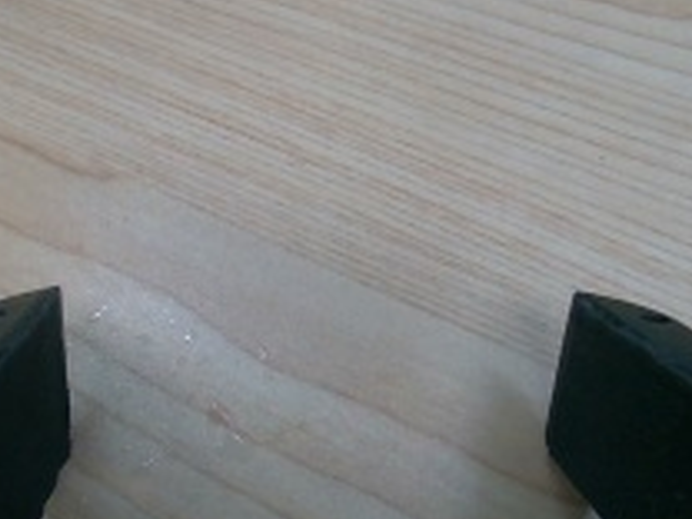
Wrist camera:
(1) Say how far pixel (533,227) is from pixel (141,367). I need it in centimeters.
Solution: That's roughly 6.9 cm.
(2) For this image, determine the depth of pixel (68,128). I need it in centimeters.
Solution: Roughly 12.9 cm from the viewpoint.
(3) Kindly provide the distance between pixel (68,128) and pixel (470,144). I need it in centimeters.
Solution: Close to 7.3 cm.
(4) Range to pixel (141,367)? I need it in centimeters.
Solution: Pixel (141,367) sits about 10.6 cm away.
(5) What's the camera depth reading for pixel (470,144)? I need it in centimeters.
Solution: 13.7 cm.
